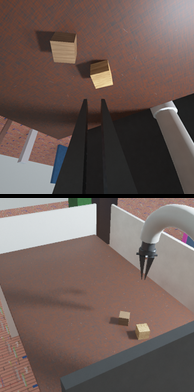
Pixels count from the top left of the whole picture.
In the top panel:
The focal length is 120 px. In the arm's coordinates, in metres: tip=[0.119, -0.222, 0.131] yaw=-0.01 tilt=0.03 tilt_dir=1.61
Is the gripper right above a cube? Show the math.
Cube: pixel (63, 47)
Spot straight below the gripper: (93, 19)
Error right in the image ≈ -0.063 m
Error up in the image ≈ -0.038 m
Image right, in the arm's axes = (cos(yaw), sin(yaw)) = (cos(-0.01), sin(-0.01)) = (1.000, -0.010)
Image up, in the arm's axes = (-sin(yaw), cos(yaw)) = (0.010, 1.000)
Move = error right × image right + error up × image up = -0.063 × (1.000, -0.010) + (-0.038) × (0.010, 1.000) = (-0.063, -0.037) m
New position = tip + move = (0.119, -0.222) + (-0.063, -0.037) = (0.056, -0.259) m
Distance to move = √((-0.063)² + (-0.037)²) = 0.073 m
Lined up (within 0.02 m)? 0.073 ≥ 0.02, so no
